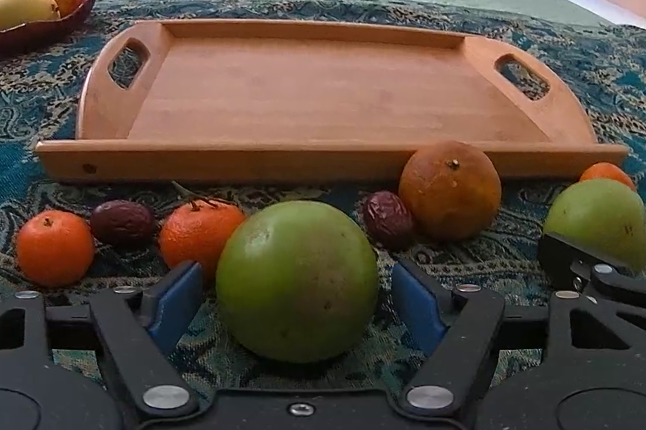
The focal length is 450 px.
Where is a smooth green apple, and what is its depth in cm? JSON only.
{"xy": [297, 282], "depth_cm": 12.6}
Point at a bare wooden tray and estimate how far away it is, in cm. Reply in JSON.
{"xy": [316, 92], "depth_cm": 33.9}
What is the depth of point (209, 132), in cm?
28.0
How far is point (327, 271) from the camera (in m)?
0.128
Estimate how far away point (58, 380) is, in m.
0.058
